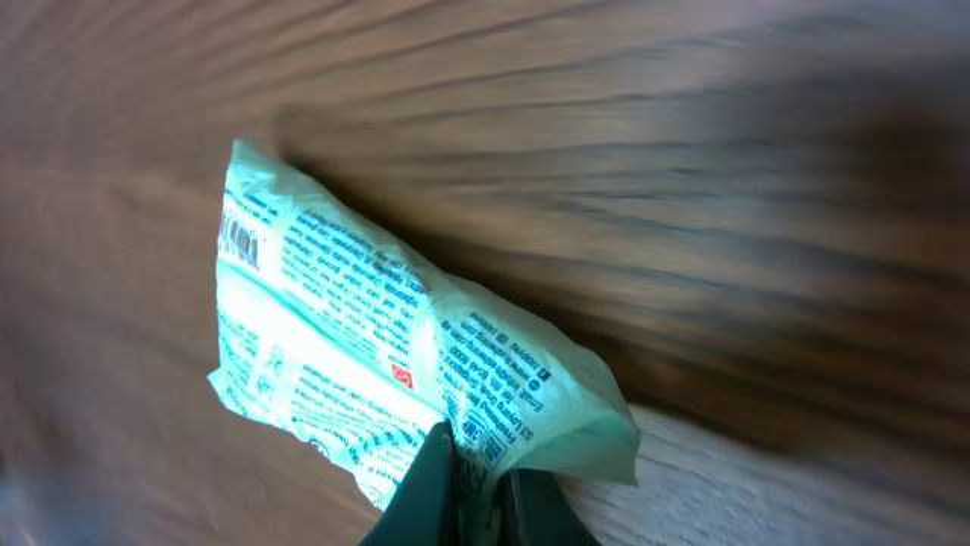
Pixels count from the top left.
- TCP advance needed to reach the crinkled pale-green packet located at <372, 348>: 19 millimeters.
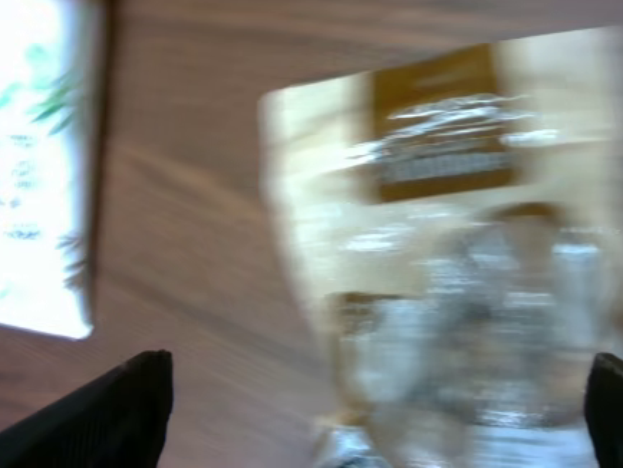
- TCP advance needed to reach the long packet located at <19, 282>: 139 millimeters.
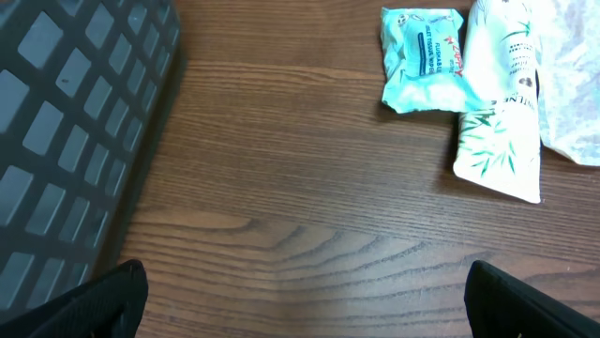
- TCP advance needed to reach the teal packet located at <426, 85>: 184 millimeters.
